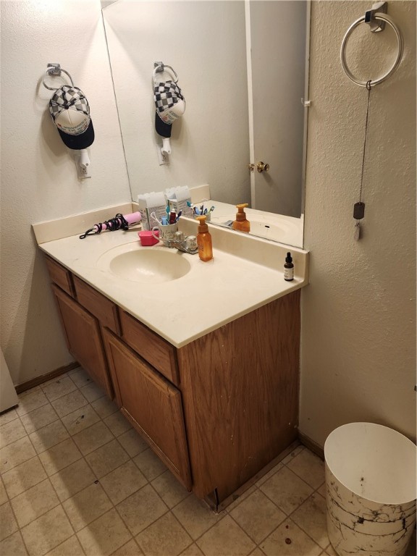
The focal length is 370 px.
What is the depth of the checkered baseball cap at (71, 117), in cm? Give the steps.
Opposite edges: (64, 84), (80, 150)
True size ~ 32.0 cm
Apparent size = sqrt((80 - 64)**2 + (150 - 84)**2) = 68 px
Distance from the camera = focal length * true size / apparent size = 370 * 32.0 / 68 = 174.1 cm
